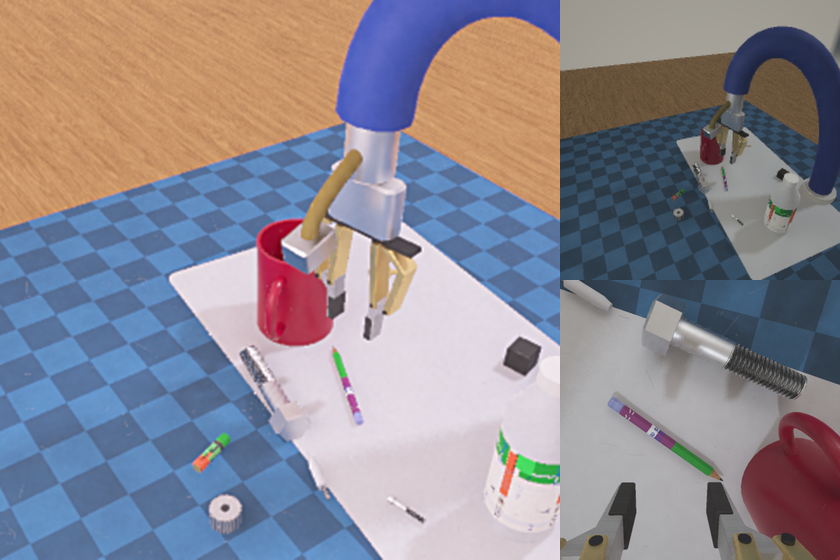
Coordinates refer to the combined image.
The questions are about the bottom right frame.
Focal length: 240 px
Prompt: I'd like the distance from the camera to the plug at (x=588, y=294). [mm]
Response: 154 mm

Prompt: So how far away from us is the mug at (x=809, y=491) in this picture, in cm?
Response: 13.5 cm

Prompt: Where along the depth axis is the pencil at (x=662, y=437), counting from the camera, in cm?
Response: 18.2 cm

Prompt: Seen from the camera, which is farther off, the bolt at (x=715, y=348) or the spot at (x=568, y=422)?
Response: the spot at (x=568, y=422)

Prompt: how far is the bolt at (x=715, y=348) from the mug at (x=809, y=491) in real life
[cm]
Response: 10.0 cm

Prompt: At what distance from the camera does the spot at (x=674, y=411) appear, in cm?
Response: 18.7 cm

